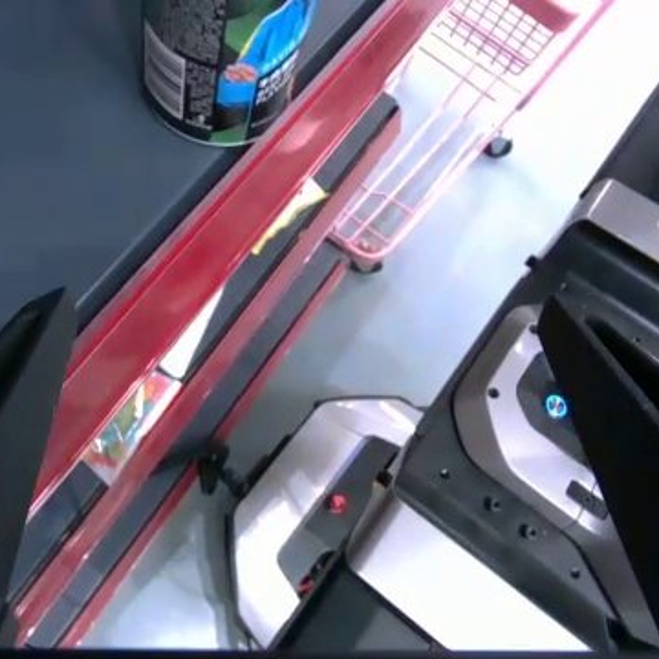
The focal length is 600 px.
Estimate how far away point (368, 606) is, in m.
0.315
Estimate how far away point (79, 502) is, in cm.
58.2
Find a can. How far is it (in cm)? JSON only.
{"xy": [220, 43], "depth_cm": 21.0}
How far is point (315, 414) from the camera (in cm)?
101.2
